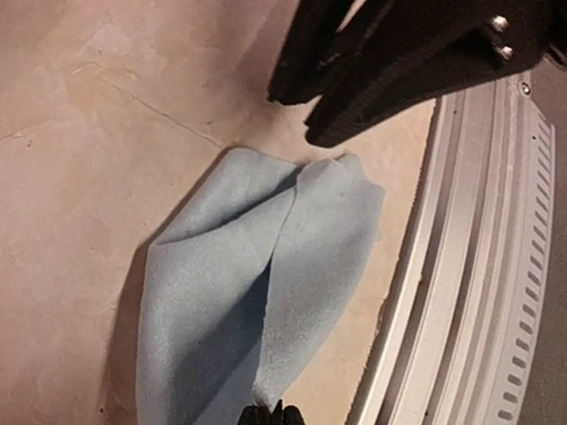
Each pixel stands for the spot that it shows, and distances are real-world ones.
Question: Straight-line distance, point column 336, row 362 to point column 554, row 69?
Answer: 34.1cm

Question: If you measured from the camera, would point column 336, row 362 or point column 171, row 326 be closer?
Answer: Point column 171, row 326

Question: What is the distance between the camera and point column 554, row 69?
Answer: 32.5cm

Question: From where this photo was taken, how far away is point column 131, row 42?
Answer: 14.0cm

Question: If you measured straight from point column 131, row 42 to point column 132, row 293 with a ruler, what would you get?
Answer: 8.9cm

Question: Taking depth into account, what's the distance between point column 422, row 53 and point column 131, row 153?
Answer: 9.5cm

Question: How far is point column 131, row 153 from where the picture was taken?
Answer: 13.5cm

